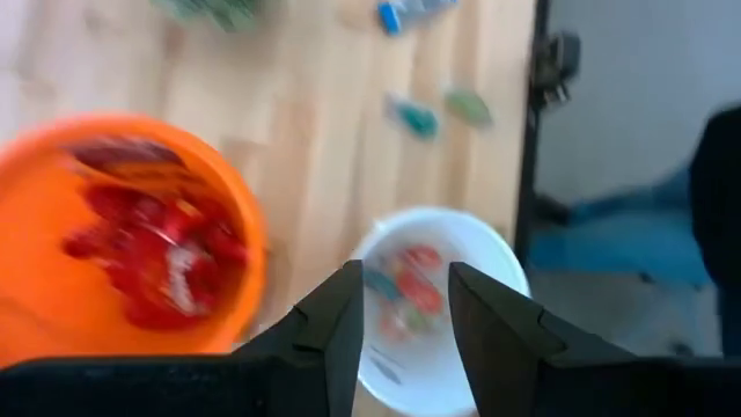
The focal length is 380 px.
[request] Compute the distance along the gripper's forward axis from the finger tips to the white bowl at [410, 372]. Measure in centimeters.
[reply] It's 15.3 centimeters.
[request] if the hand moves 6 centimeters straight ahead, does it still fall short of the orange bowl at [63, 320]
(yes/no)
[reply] yes
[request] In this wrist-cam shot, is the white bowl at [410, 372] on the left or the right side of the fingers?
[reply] Confirmed: right.
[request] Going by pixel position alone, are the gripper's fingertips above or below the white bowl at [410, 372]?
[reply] In the shot, the gripper's fingertips are above the white bowl at [410, 372].
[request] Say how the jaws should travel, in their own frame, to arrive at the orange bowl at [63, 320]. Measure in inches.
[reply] Move 8.6 inches left, 3.8 inches down and 4.4 inches forward.
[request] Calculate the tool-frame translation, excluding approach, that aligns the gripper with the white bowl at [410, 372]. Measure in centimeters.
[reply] Aligning the claw with the white bowl at [410, 372] in the gripper's own frame takes 2.0 centimeters right and 17.9 centimeters down.
